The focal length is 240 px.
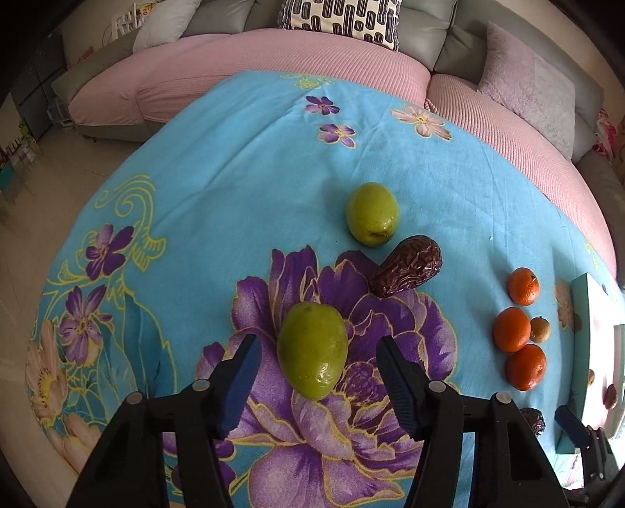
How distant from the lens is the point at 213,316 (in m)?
0.135

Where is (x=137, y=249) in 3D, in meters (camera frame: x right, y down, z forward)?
(-0.132, -0.019, 0.139)

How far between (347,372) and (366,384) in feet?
0.045

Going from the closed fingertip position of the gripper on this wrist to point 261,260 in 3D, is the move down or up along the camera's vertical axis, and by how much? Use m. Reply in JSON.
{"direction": "up", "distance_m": 0.045}

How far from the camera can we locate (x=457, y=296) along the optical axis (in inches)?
6.36

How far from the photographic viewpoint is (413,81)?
370 mm

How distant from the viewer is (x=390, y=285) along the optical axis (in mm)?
141

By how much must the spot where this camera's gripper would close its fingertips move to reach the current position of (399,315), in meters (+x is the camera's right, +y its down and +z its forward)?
(0.054, -0.009, 0.018)

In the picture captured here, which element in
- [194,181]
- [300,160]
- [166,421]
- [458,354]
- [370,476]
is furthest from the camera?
[300,160]

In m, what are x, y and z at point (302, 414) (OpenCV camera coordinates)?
(-0.008, 0.080, 0.122)

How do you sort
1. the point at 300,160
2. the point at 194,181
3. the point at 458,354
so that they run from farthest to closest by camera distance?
the point at 300,160 → the point at 194,181 → the point at 458,354

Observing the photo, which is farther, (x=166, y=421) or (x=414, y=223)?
(x=414, y=223)

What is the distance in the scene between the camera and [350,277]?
156 millimetres

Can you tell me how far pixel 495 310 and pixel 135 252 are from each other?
0.950 feet

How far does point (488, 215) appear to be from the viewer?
20.1cm

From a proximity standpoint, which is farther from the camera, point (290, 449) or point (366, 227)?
point (366, 227)

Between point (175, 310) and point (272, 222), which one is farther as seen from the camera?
point (272, 222)

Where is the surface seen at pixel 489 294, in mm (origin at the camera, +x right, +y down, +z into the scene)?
(147, 16, 166)

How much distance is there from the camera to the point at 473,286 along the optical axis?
0.167m

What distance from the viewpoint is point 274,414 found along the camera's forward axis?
120mm

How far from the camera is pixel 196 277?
0.464ft

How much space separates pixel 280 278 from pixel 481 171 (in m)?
0.278

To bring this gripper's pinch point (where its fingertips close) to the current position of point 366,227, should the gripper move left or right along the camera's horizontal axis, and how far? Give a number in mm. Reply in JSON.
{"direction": "right", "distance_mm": 32}

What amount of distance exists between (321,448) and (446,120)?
0.412 m

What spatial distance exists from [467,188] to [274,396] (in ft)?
0.870

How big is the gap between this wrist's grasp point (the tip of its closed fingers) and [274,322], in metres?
0.027

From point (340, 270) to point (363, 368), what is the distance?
0.064 m
